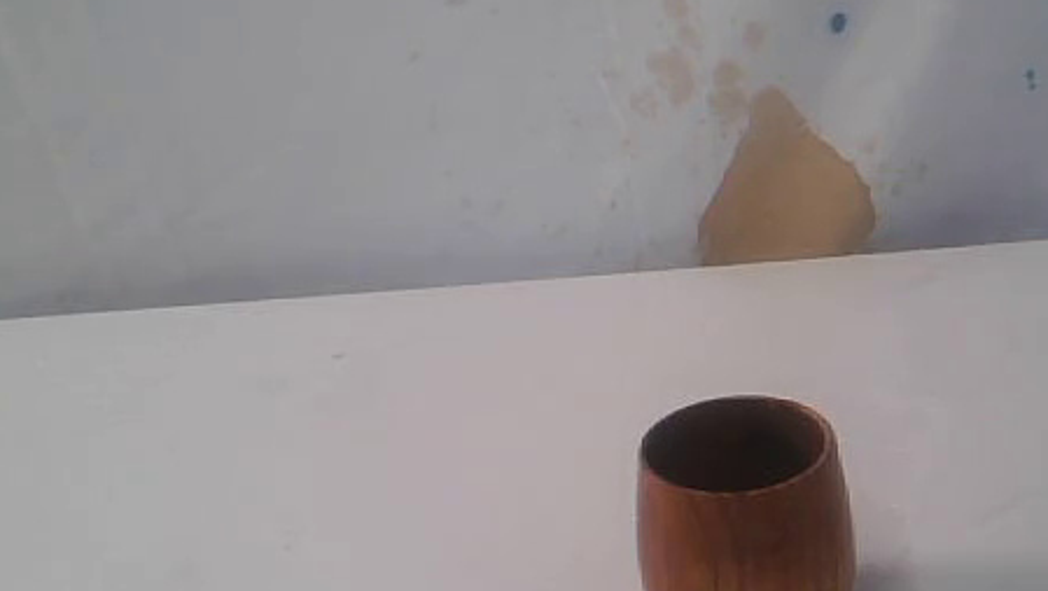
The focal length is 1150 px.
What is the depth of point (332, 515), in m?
0.523
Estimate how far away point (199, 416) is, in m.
0.629
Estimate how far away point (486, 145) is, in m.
0.712
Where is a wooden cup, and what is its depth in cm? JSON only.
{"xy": [743, 524], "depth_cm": 35.9}
